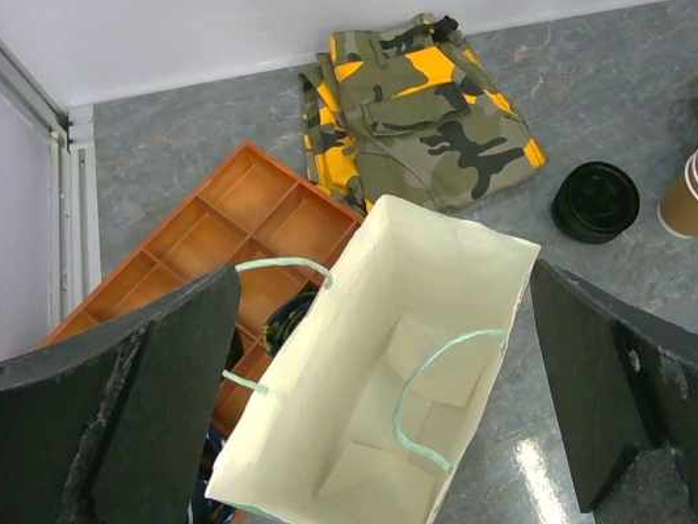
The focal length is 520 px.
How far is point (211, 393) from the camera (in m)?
0.13
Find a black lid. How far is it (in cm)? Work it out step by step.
Location: (596, 201)
Opposite edges: (578, 241), (615, 167)
Size in the image = sqrt((615 - 578)^2 + (241 - 167)^2) = 83 px
Real size: about 10.0 cm
Distance from the camera = focal length * real size / size in the image = 520 * 10.0 / 83 = 62.7 cm
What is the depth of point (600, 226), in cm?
60.0
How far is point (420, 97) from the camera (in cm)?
66.8
